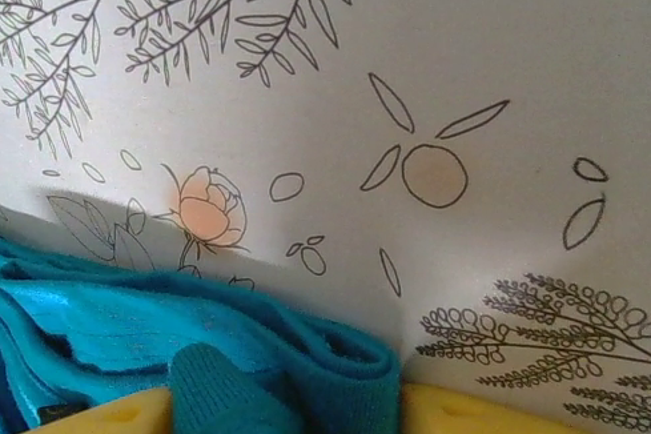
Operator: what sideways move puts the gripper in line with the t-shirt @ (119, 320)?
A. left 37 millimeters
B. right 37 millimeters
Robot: A.
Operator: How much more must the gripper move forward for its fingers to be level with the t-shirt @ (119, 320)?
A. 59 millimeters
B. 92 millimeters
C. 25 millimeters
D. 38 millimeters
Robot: C.
